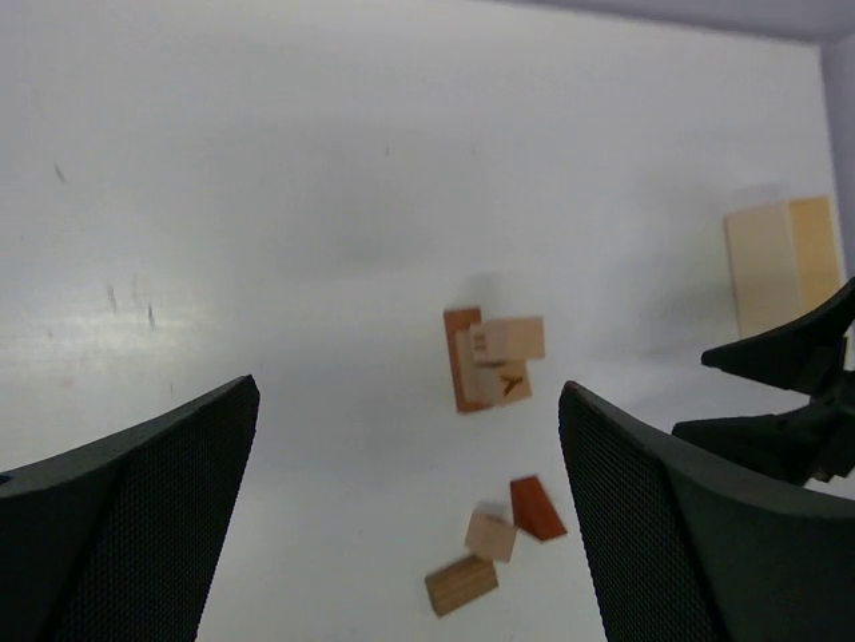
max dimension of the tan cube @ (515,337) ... 5.6 centimetres
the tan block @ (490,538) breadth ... 3.8 centimetres
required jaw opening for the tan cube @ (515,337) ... 3.0 centimetres
